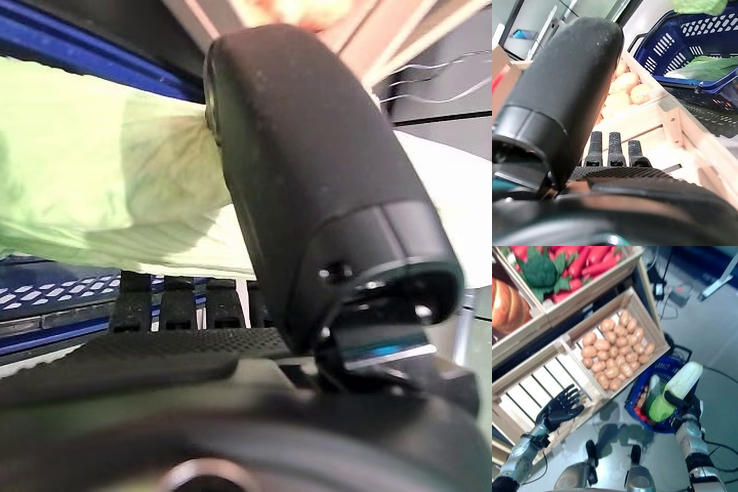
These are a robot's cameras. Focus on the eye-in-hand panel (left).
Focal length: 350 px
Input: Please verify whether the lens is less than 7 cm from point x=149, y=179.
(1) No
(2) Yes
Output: (1) No
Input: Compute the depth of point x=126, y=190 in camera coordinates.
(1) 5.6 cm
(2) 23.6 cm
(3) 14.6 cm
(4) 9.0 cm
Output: (4) 9.0 cm
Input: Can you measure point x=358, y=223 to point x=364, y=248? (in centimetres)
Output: 0.4 cm
